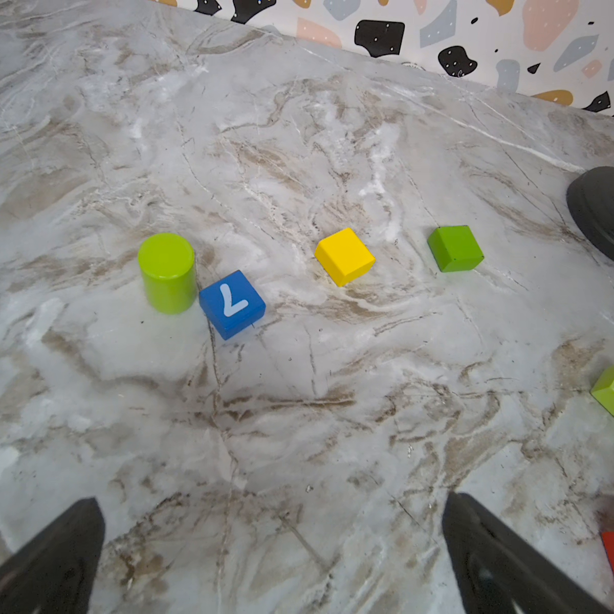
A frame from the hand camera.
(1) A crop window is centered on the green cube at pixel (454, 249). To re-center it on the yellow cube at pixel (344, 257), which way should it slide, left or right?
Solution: left
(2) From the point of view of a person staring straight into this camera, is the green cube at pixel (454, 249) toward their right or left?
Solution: left
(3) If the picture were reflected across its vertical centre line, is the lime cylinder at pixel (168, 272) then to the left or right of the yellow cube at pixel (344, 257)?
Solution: right
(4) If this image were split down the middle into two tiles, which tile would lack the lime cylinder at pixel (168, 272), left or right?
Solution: right
